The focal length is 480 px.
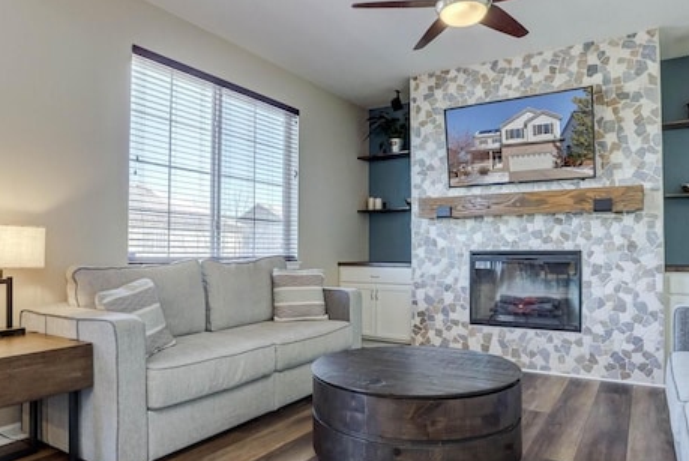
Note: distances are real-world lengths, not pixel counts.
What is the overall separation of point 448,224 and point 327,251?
1285 millimetres

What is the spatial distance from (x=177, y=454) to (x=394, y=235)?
11.9 ft

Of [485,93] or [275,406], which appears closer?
[275,406]

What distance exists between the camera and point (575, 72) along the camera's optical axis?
3936mm

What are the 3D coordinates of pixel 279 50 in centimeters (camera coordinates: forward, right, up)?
(409, -53, 149)

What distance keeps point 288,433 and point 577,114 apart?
323 centimetres

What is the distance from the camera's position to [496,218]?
425 cm

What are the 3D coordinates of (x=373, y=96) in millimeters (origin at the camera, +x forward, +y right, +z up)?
(5276, 313, 1438)

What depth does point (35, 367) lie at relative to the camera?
2001 millimetres

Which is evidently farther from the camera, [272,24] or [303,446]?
[272,24]

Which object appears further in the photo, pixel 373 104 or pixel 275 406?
pixel 373 104

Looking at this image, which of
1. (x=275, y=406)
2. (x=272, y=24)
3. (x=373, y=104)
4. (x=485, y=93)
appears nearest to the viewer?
(x=275, y=406)

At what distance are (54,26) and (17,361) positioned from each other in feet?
6.30

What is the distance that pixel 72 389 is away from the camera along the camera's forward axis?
211 centimetres

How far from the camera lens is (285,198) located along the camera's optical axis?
4.57 meters

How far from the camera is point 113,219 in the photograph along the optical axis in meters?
3.10

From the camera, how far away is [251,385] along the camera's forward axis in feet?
9.00

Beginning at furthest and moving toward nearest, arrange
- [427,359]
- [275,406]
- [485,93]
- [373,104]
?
[373,104] > [485,93] > [275,406] > [427,359]

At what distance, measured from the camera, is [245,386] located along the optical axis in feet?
8.87

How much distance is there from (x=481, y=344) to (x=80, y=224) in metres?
3.26

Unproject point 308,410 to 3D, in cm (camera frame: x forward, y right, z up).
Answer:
(305, -23, -115)

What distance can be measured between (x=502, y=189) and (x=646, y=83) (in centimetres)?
132

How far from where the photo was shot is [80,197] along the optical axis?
293 centimetres
